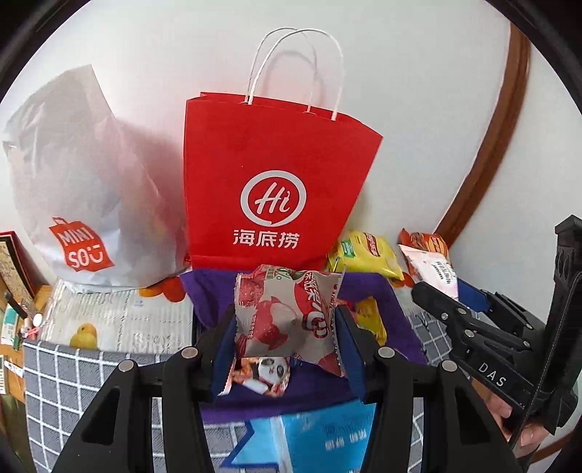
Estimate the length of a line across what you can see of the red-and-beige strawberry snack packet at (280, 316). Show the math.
True span ≈ 4.9 cm
Endpoints: (235, 311), (332, 323)
Span in pixels = √((332 − 235)² + (323 − 311)²) = 98 px
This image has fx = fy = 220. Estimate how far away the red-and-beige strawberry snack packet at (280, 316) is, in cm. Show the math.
Distance from the camera = focal length × true span / span in pixels = 220 × 4.9 / 98 = 11.0 cm
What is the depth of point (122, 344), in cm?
22.9
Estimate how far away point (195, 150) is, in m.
0.210
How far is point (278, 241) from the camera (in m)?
0.329
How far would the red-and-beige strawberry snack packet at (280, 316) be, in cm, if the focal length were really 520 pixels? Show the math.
Distance from the camera = focal length × true span / span in pixels = 520 × 4.9 / 98 = 26.0 cm
